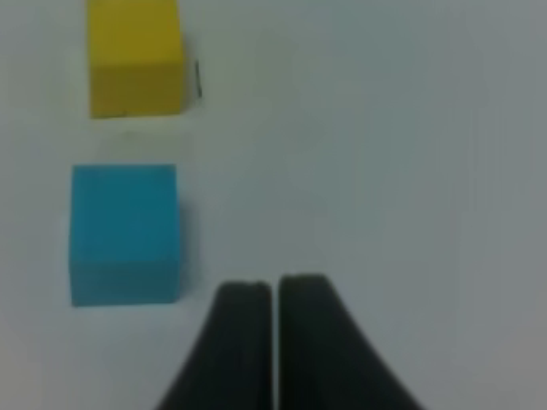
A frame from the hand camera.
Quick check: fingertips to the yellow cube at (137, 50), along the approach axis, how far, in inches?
10.5
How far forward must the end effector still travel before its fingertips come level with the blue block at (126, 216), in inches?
7.9
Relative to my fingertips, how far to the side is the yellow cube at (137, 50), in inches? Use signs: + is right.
-1.6
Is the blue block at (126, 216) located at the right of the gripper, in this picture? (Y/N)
N
